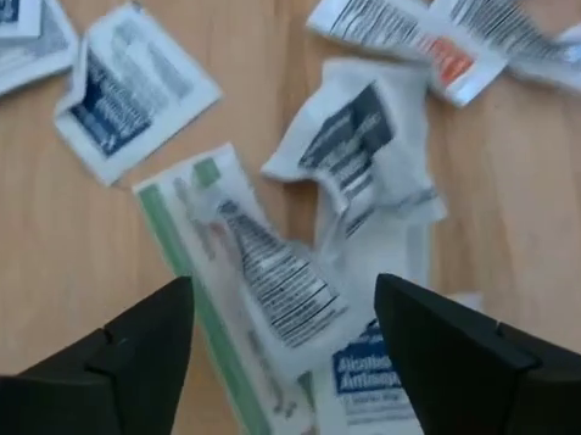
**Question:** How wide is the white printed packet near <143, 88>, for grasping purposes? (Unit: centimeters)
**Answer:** 5.0

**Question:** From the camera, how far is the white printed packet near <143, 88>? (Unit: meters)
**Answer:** 0.132

